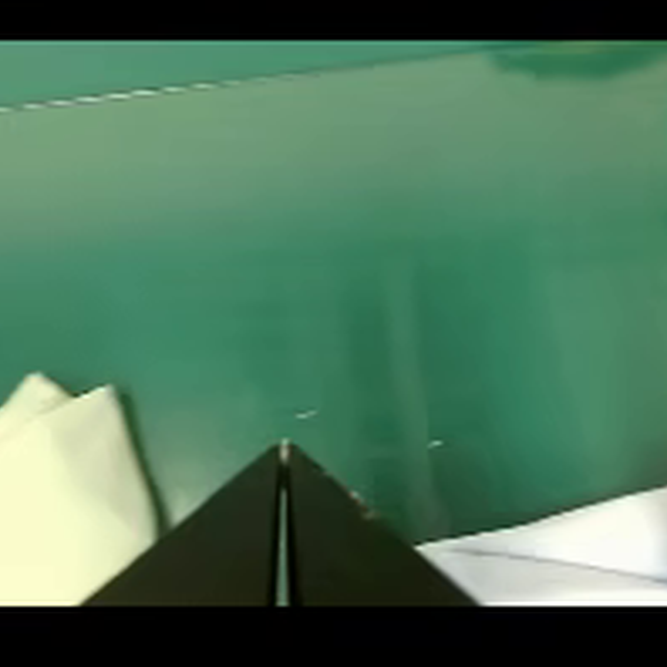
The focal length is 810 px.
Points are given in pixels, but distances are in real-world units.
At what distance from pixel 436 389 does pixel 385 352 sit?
3.9cm

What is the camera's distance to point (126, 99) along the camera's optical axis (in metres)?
0.59

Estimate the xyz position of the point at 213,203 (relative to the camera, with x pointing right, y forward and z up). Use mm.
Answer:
(-82, 556, 90)

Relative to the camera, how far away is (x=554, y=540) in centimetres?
44.3

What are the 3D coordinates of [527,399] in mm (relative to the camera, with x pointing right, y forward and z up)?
(118, 500, -40)

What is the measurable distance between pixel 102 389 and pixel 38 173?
0.601ft

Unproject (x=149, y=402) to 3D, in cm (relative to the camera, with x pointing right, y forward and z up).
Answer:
(-11.5, 50.4, -4.3)

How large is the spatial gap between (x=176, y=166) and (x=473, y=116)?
21.6cm

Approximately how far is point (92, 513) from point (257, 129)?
11.64 inches

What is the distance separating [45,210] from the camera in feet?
1.82

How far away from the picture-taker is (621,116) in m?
0.59

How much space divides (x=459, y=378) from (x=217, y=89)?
0.920 ft

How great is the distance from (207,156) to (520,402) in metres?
0.27

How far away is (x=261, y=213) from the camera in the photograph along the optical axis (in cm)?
55.3

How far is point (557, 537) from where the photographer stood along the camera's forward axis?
0.44 meters

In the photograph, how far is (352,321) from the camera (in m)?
0.52

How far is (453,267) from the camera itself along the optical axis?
0.54 m

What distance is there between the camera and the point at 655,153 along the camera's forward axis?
0.58 metres
